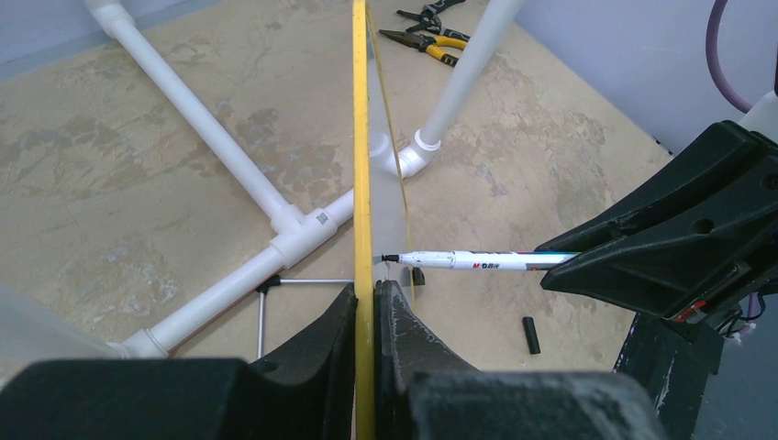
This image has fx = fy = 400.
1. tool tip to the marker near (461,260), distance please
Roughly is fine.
8 cm
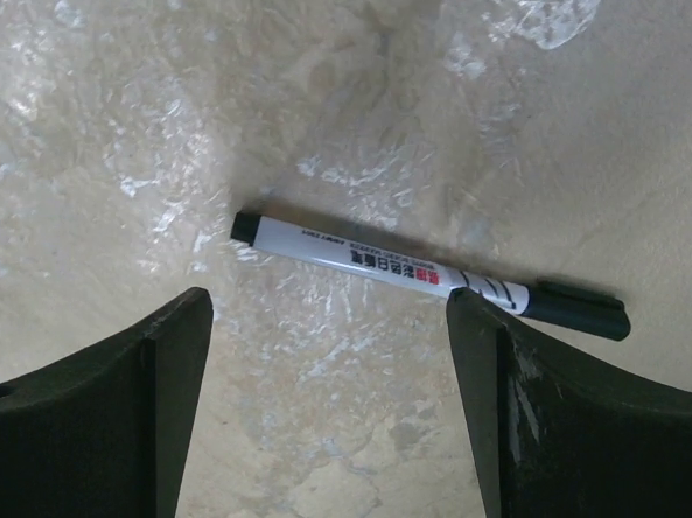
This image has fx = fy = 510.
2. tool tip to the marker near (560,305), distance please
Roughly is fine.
8 cm
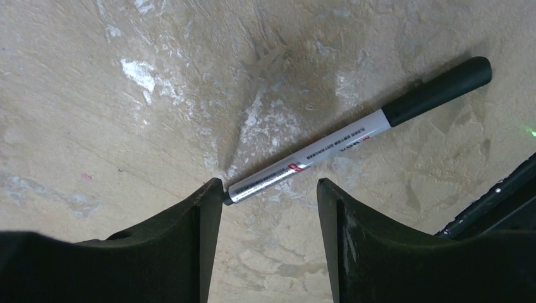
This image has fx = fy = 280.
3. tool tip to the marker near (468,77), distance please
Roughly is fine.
11 cm
